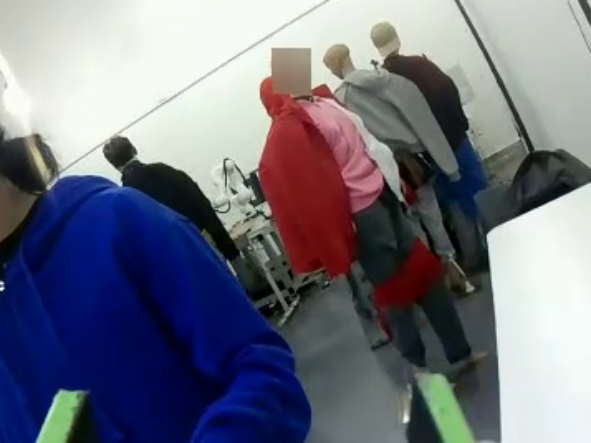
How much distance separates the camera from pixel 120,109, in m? Roughly 6.20 m.
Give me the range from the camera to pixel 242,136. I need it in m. About 6.25 m.
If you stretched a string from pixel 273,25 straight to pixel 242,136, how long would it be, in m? It's about 1.22 m.
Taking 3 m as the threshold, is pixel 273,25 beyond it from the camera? yes
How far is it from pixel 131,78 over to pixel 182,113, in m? About 0.67 m, straight-line.
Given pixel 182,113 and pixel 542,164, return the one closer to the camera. That would be pixel 542,164.
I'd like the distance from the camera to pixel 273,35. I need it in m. About 6.06 m.
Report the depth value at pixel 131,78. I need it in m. Looks like 6.09 m.
